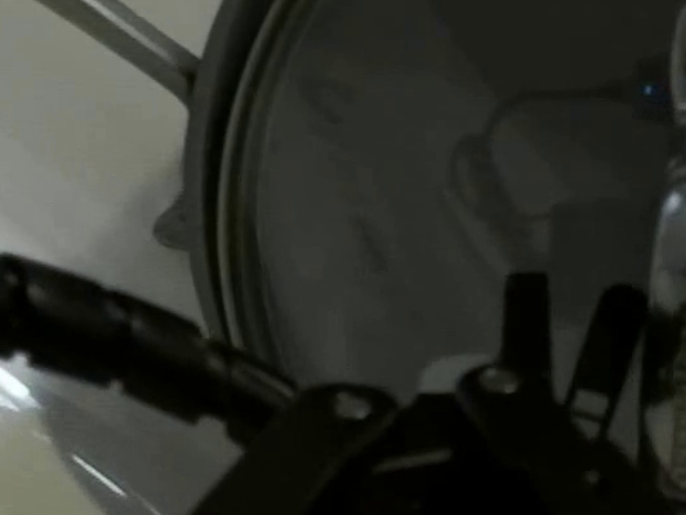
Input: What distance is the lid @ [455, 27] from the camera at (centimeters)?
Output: 18.8 centimeters.
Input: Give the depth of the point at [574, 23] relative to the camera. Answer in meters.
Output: 0.183 meters.
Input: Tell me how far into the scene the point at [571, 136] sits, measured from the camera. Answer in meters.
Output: 0.191 meters.
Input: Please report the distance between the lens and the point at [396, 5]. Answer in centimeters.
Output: 19.0 centimeters.
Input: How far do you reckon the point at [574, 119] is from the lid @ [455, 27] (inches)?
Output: 1.2 inches.
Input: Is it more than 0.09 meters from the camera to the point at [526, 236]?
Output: Yes.
